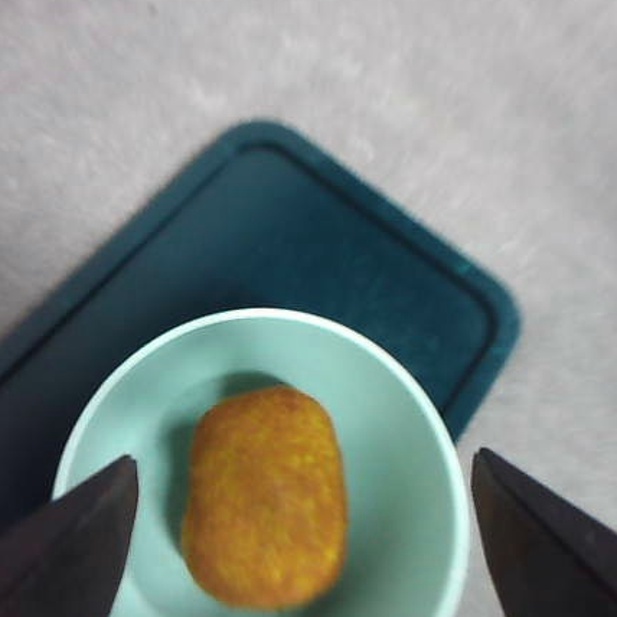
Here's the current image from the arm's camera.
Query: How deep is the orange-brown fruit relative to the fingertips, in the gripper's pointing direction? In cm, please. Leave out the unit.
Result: 6.0
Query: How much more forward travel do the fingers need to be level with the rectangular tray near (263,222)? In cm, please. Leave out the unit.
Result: 18.3
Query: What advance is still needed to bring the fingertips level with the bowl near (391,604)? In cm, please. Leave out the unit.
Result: 5.7
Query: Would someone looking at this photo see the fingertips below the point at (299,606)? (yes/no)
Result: No
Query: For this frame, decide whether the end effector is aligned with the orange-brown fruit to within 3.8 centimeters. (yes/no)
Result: No
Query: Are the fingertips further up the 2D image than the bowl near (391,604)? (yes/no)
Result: Yes
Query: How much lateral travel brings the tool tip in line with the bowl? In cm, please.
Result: 2.5 right
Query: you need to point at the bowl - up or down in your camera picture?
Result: down
